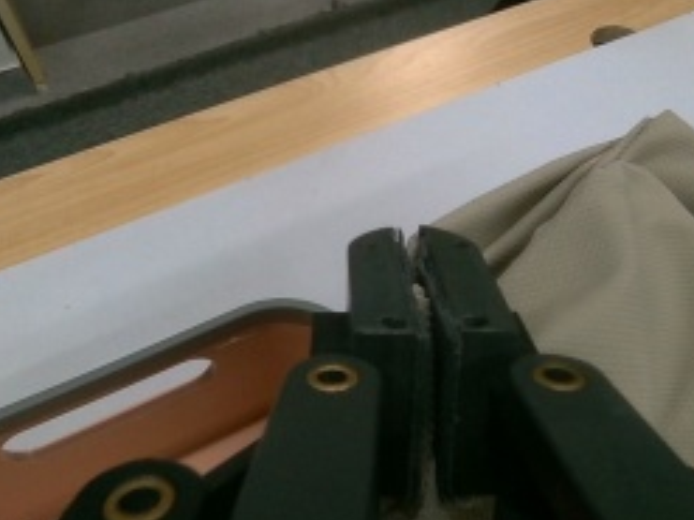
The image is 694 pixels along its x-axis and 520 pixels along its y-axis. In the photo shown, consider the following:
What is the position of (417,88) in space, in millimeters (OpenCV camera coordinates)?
(55, -136, 480)

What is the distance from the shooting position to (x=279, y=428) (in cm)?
6.3

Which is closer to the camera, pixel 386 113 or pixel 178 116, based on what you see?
pixel 386 113

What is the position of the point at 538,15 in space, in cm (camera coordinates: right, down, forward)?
(17.0, -21.8, 53.7)

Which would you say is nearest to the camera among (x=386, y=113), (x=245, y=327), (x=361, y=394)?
(x=361, y=394)

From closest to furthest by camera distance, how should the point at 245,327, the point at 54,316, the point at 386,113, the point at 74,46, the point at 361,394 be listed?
1. the point at 361,394
2. the point at 245,327
3. the point at 54,316
4. the point at 386,113
5. the point at 74,46

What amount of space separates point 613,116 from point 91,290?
14.55 inches

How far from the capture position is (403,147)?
0.414 metres

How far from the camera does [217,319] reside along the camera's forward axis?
23.8cm

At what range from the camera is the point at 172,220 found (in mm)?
376

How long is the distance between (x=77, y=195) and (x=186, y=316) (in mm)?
142

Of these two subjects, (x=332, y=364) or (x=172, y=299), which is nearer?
(x=332, y=364)

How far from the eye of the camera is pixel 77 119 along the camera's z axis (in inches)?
51.44

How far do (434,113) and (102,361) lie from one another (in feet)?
0.892

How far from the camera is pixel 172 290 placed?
0.348 m

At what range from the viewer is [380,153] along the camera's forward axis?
411 millimetres

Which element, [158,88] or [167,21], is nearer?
[158,88]

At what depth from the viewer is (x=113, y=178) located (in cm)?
42.2

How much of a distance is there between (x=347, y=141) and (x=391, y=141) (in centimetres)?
3.1

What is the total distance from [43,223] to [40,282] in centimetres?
6.7

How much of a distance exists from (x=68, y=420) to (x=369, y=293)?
0.687 ft

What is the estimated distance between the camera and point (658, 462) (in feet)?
0.184

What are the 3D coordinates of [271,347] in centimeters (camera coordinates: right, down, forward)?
(-3.2, 3.7, 25.9)
